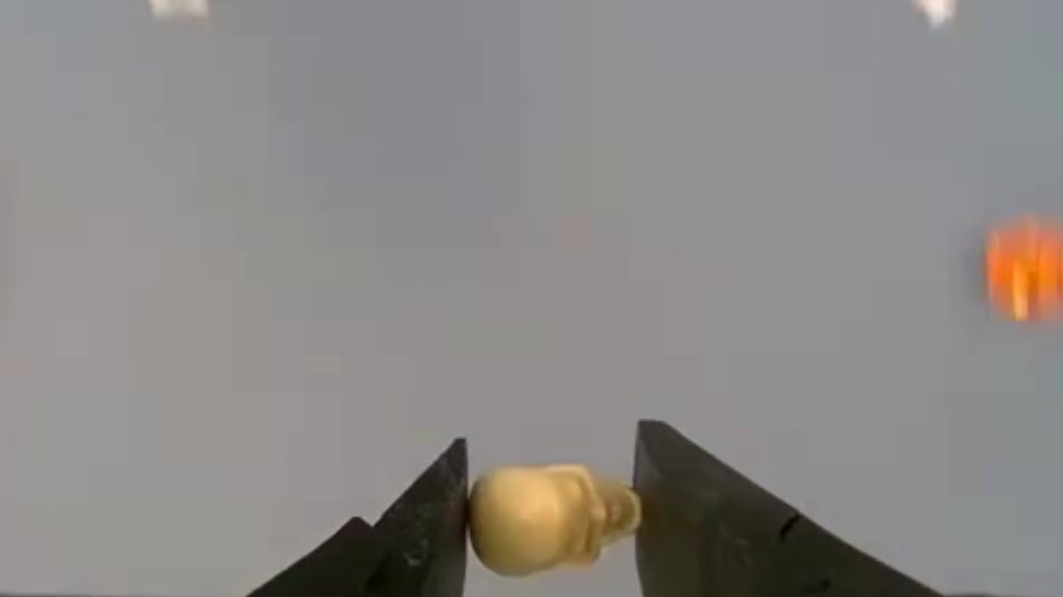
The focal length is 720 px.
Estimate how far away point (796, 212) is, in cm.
24.8
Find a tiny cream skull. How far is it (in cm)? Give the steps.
Position in the image: (547, 517)
Edge pixels: (553, 464), (558, 568)
Apparent size = sqrt((558 - 553)^2 + (568 - 464)^2) = 104 px
True size: about 1.4 cm
Depth = focal length * true size / apparent size = 720 * 1.4 / 104 = 9.7 cm
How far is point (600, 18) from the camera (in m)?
0.272
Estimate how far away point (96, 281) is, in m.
0.271
